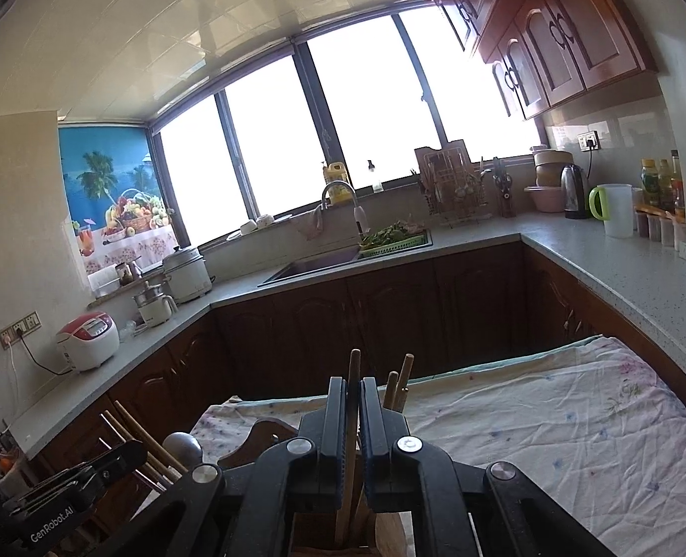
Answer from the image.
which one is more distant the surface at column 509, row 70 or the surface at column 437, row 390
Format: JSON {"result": "surface at column 509, row 70"}
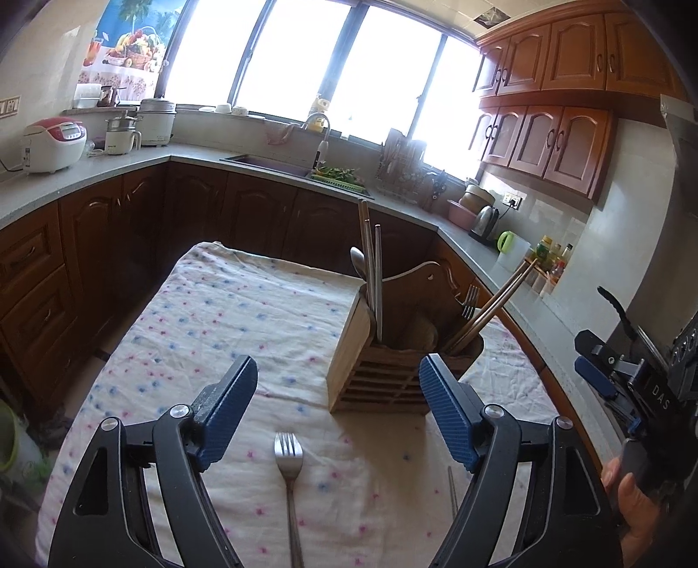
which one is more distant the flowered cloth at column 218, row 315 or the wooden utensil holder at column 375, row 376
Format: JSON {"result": "flowered cloth"}
